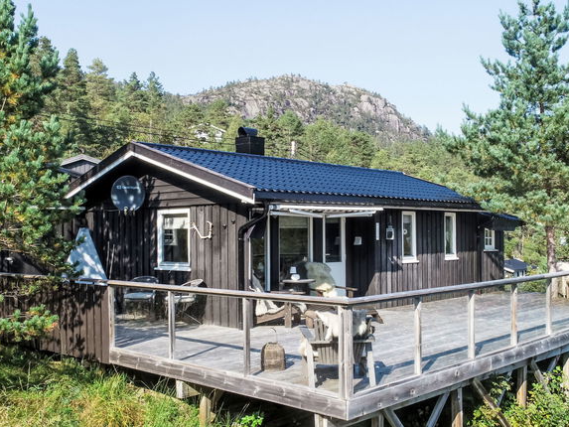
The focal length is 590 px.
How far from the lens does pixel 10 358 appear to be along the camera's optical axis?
8.99 metres

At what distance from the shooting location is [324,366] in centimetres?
598

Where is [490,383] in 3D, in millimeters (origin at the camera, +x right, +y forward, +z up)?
(2905, 8274, -2407)

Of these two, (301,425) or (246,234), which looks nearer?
(301,425)

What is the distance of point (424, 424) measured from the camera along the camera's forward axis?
7.94m

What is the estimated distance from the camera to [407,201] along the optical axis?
1199 centimetres

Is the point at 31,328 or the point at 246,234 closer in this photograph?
the point at 31,328

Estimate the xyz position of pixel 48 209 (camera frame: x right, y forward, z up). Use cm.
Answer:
(-305, 757, 6)

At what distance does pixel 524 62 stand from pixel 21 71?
11.5 meters

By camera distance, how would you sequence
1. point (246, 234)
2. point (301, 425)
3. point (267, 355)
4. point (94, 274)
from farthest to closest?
1. point (94, 274)
2. point (246, 234)
3. point (301, 425)
4. point (267, 355)

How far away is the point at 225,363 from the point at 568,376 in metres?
6.18

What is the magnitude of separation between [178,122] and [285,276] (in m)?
49.8

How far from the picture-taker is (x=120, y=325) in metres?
7.84

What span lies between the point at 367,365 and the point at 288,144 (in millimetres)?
52887

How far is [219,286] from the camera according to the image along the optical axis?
9.47 meters

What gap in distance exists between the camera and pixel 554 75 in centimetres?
1379

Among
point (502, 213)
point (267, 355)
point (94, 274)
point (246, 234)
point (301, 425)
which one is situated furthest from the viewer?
point (502, 213)

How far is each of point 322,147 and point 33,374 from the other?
172ft

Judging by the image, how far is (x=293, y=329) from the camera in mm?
8515

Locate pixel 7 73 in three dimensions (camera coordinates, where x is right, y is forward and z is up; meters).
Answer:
(-3.36, 7.12, 1.69)

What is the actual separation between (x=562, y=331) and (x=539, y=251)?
26.5m

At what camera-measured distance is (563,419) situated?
7842mm

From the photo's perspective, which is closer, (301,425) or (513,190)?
(301,425)
